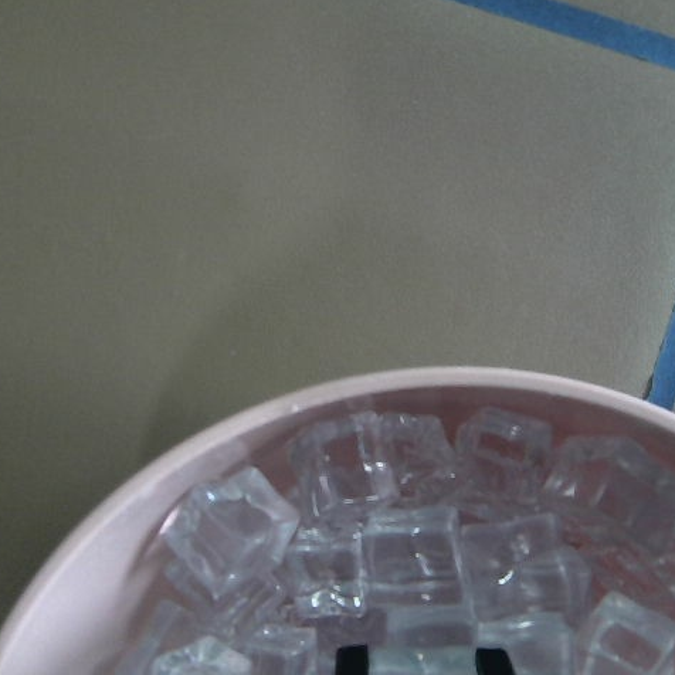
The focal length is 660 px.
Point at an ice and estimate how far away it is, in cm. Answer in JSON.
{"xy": [230, 529], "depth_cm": 16.4}
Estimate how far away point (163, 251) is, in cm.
22.4
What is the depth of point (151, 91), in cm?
22.3
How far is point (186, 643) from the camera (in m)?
0.177
